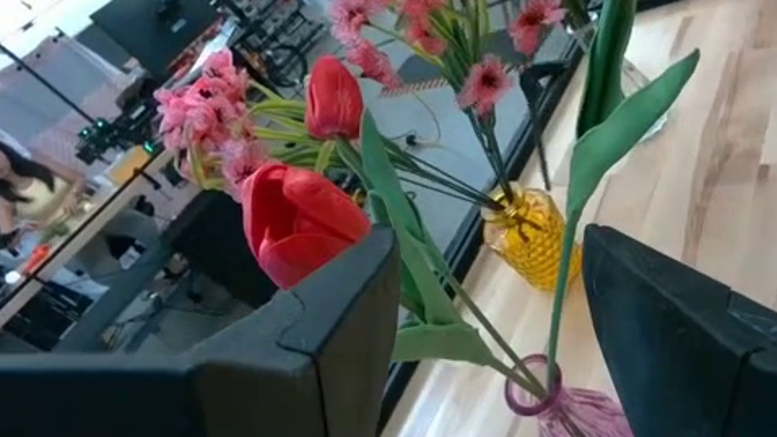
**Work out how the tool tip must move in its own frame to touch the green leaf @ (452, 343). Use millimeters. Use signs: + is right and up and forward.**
-8, -84, 71

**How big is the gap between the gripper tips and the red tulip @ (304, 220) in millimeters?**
50

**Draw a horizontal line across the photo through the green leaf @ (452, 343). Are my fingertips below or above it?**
Above

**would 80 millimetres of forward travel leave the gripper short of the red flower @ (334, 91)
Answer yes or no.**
Yes

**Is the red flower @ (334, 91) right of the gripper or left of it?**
left

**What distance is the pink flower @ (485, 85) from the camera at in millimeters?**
292

